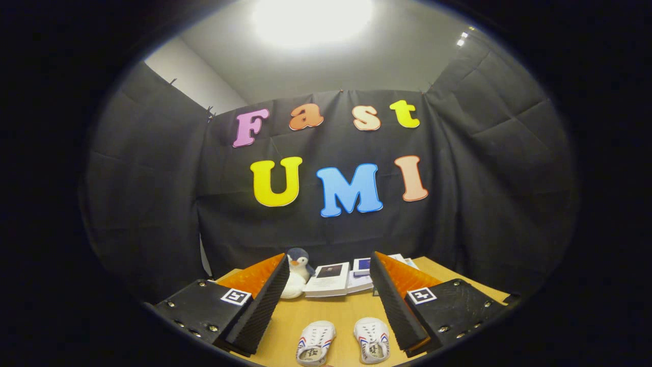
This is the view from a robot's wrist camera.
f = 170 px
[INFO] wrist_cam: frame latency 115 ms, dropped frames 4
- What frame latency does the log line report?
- The log line reports a frame latency of 115 ms.
- Now determine: the wooden table at pixel x=336, y=314 or the plush penguin at pixel x=300, y=269, which is farther from the camera?
- the plush penguin
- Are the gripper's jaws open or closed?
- The gripper's jaws are open.
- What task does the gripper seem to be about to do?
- It seems to be about to pick up or arrange the pair of white shoes on the table.
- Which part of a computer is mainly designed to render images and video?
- The graphics card (GPU)
- Estimate the distance that separates the wooden table at pixel x=336, y=314 and the plush penguin at pixel x=300, y=269. Roughly is fine.
- 12 in
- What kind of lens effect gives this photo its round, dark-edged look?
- Fisheye distortion
